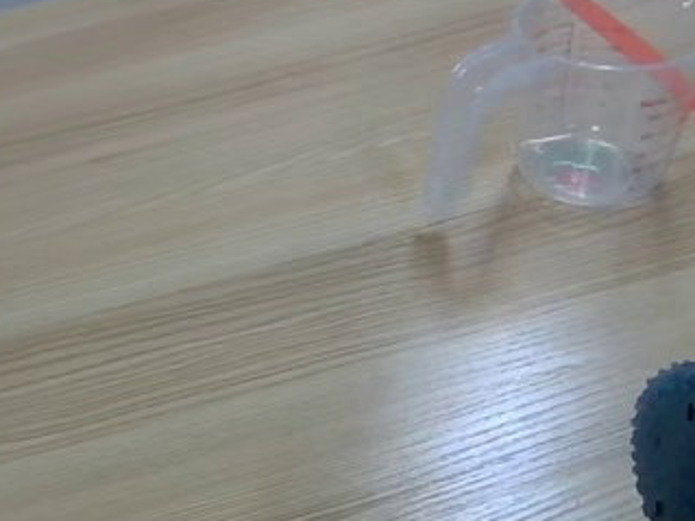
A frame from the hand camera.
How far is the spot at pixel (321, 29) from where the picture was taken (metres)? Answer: approx. 0.631 m
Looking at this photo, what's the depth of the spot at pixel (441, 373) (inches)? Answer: approx. 15.0 in
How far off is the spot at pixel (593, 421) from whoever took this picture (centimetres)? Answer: approx. 35.9 cm
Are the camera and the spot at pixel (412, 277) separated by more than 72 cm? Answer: no
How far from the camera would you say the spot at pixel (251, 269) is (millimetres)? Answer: approx. 438 mm
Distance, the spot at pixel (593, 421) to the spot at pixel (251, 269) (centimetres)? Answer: approx. 17.9 cm
